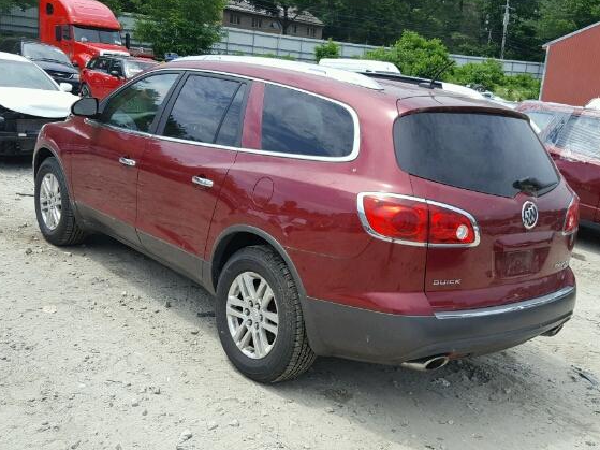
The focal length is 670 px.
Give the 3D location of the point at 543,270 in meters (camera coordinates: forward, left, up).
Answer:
(3.80, -1.39, -0.26)

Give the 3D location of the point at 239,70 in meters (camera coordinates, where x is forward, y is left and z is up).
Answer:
(4.42, 0.39, 1.01)

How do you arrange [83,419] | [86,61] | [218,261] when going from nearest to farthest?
1. [83,419]
2. [218,261]
3. [86,61]

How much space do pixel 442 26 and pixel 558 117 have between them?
212 ft

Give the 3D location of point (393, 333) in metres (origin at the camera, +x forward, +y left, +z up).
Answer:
(3.30, -0.46, -0.53)

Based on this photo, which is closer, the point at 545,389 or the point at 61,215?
the point at 545,389

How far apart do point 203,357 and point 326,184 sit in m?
1.50

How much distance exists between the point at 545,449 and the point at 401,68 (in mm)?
34209

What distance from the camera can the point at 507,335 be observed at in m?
3.52

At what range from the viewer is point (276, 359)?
3.76 meters

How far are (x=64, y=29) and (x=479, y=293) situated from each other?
22491 mm

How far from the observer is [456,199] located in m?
3.34

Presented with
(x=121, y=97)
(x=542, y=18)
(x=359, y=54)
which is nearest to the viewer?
(x=121, y=97)

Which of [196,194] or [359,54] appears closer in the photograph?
[196,194]

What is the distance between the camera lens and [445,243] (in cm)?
329

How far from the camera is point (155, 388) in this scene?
3825 millimetres

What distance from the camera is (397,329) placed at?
3.28 m

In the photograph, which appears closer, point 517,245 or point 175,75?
point 517,245

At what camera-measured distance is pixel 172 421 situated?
3520 mm

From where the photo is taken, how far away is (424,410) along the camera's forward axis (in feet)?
12.7

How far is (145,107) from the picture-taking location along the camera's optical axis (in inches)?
198

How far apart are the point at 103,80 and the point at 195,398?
54.5 feet

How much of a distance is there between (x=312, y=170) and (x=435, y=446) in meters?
1.59
